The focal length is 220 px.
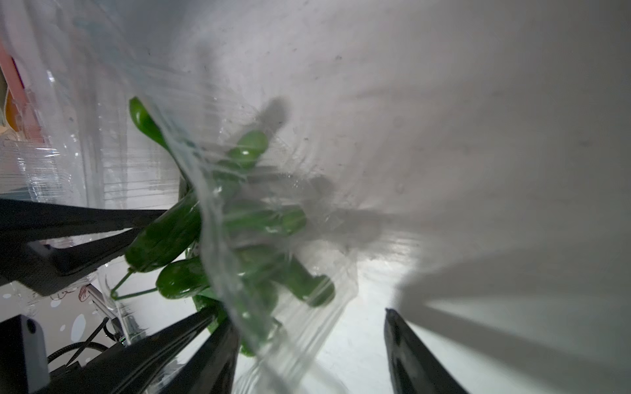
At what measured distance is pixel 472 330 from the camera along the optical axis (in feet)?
0.278

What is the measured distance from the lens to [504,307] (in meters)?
0.077

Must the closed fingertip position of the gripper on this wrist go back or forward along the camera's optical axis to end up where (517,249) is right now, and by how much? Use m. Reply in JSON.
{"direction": "back", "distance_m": 0.026}

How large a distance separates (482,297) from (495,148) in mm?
50

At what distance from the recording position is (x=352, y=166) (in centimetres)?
8.8

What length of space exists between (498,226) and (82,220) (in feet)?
0.575

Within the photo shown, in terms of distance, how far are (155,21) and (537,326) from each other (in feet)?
0.702

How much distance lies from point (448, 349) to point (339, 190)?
3.01 inches

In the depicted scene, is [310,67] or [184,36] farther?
[184,36]

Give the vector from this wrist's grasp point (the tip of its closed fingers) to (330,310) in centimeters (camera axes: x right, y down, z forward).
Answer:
(0.8, 0.5, 1.9)

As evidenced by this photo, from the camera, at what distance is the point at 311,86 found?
0.281 feet

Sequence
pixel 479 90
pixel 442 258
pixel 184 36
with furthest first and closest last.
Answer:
pixel 184 36, pixel 442 258, pixel 479 90

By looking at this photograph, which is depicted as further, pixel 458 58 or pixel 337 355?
pixel 337 355

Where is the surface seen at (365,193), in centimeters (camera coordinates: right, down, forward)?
(2.1, -0.1, 9.0)

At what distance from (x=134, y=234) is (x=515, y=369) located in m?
0.191

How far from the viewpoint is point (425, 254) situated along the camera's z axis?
0.085 m

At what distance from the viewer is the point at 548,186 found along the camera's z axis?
0.061 m

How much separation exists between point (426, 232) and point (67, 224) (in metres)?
0.157

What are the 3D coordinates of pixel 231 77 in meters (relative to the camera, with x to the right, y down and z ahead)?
(-0.038, -0.052, 0.104)

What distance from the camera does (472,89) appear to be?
0.063 metres

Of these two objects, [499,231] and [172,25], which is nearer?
[499,231]

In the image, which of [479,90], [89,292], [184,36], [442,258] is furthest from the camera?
[89,292]

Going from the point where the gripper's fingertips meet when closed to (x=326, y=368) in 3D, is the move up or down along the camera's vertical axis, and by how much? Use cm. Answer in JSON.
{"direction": "down", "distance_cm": 5.1}

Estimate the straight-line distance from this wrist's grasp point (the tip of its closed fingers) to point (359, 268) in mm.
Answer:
29

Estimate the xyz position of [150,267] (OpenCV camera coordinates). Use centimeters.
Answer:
(-7.6, 3.1, 10.3)

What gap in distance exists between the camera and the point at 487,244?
0.073 meters

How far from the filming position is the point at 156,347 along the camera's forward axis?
0.077 meters
